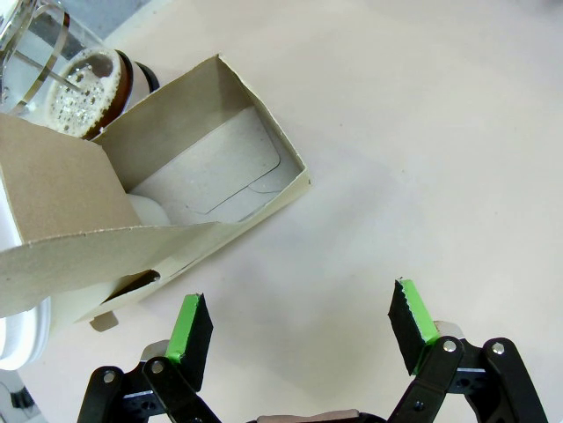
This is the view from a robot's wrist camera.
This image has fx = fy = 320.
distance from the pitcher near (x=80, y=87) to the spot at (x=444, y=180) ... 10.6in
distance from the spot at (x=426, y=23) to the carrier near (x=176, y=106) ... 9.1in
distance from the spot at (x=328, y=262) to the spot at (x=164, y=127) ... 6.1in
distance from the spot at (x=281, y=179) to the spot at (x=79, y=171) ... 5.9in
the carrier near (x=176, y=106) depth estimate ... 7.6in
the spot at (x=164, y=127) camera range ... 8.1in
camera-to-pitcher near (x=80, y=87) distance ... 6.5in
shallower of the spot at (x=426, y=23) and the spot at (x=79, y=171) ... The spot at (x=79, y=171)
